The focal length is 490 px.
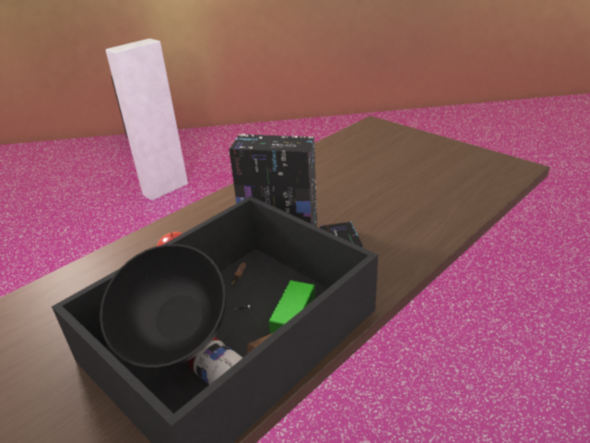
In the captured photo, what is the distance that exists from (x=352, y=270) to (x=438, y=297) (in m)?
1.560

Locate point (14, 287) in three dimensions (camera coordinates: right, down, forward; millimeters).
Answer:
(-1369, 321, 2405)

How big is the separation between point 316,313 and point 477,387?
4.416 feet

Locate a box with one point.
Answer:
[277, 173]

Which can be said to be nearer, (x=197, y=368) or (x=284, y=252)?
(x=197, y=368)

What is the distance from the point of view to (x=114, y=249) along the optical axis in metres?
1.042

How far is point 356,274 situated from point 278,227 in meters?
0.221

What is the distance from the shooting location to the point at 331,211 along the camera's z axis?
112.1cm

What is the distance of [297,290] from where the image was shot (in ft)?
2.805

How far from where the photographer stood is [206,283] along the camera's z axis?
0.762m

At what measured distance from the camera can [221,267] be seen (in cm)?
95.6

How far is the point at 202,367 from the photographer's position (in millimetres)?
708

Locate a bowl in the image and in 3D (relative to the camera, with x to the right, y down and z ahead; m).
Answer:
(163, 306), at (-0.205, 0.133, 0.770)

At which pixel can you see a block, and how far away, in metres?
[291, 304], 0.827 metres

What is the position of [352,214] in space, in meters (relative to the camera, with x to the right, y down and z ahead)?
(0.129, -0.016, 1.107)

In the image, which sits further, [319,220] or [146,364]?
[319,220]

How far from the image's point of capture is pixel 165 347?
735mm

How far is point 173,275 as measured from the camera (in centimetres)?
77.5

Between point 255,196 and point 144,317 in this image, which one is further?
point 255,196

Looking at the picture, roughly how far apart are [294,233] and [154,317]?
0.936 feet
